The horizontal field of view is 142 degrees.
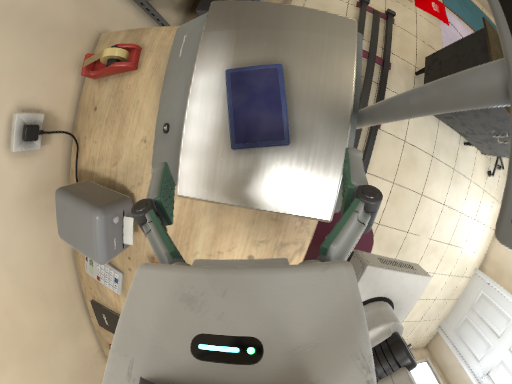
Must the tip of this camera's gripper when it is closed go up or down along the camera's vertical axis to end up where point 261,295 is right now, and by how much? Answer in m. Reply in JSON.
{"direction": "down", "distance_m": 0.049}

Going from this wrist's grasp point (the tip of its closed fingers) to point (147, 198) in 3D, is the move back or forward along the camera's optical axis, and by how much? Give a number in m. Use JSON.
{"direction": "back", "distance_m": 0.039}

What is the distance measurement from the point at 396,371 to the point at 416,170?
1320mm

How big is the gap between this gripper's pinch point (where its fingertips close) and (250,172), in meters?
0.116

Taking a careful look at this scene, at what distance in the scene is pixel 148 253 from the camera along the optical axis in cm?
43.5

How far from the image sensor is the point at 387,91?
1.061m

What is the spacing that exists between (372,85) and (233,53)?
1240mm

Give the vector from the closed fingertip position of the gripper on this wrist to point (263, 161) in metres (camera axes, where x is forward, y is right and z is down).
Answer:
(0.111, 0.011, -0.020)

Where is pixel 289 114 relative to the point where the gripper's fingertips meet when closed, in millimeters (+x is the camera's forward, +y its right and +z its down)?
(96, 44, -80)

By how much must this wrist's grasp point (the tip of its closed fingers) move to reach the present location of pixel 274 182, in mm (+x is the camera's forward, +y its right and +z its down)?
(116, 25, 7)

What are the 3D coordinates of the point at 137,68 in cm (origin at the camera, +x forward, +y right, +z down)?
(34.4, -25.9, -27.0)

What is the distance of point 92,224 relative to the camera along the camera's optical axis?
28.6cm

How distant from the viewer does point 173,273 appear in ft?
0.201

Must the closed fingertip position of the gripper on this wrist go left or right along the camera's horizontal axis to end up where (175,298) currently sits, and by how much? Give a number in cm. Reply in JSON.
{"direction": "left", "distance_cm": 2.3}

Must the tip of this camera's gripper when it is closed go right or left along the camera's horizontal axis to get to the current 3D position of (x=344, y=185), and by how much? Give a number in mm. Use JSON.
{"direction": "right", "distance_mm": 58}

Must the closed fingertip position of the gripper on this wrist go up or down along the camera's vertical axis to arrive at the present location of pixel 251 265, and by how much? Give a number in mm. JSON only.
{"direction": "down", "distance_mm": 45}

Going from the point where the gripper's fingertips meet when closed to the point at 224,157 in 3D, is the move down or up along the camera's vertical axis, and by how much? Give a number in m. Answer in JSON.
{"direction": "up", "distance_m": 0.026}

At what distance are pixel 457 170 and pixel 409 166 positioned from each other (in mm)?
576

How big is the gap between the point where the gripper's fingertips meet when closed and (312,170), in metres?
0.132

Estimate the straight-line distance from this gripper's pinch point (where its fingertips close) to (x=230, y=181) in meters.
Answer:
0.124
